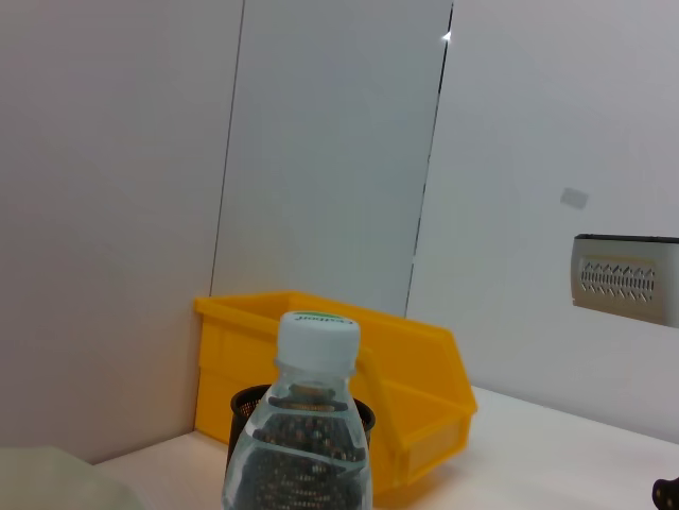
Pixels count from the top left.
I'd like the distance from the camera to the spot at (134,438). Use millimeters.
Roughly 524 mm from the viewpoint.
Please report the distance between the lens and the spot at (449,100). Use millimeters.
876 mm or so.
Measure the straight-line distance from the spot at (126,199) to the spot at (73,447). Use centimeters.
I'd say 18.5 cm.
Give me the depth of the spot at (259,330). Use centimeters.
52.0 cm.
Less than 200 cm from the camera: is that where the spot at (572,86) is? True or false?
true
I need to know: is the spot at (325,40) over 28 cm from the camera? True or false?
true
